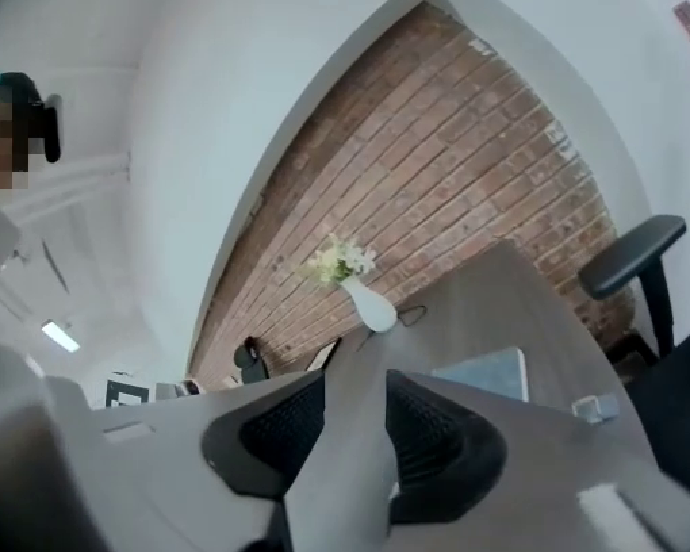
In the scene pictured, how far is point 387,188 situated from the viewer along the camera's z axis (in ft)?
1.942

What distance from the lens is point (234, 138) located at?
58.6 cm

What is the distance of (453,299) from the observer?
0.463m

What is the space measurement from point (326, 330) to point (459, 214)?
0.753 meters

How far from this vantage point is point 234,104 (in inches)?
20.84

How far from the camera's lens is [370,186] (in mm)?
612

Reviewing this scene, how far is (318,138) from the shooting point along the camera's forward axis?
0.612 meters

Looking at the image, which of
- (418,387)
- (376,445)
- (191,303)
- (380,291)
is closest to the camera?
(418,387)

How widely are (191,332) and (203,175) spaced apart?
1540 millimetres

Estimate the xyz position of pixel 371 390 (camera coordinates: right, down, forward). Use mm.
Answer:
(55, 250, 410)

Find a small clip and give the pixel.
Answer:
[586, 407]

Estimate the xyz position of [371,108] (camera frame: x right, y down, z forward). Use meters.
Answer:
(0.073, -0.502, 0.506)

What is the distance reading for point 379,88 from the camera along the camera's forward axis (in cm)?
46.9

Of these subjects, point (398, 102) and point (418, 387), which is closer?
point (418, 387)

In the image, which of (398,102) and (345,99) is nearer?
(398,102)

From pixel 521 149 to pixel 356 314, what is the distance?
804 mm

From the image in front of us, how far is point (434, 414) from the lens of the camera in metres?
0.067

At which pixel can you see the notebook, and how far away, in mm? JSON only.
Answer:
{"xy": [482, 372], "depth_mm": 225}

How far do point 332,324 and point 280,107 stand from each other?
2.796 feet
